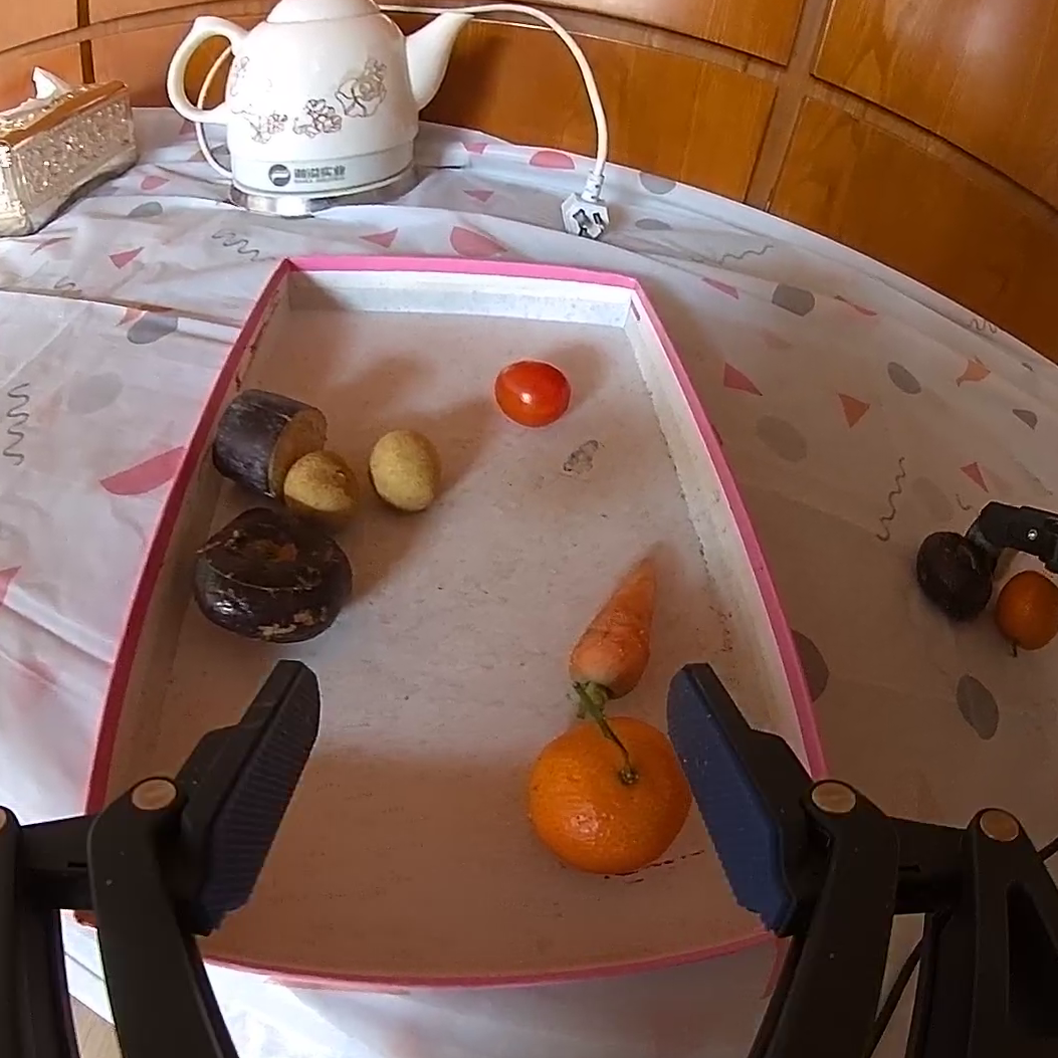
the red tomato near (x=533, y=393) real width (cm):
3
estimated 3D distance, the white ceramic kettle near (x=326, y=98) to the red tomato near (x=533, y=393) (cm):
28
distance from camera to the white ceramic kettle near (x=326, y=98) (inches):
13
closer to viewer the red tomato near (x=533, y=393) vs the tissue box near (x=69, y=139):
red tomato
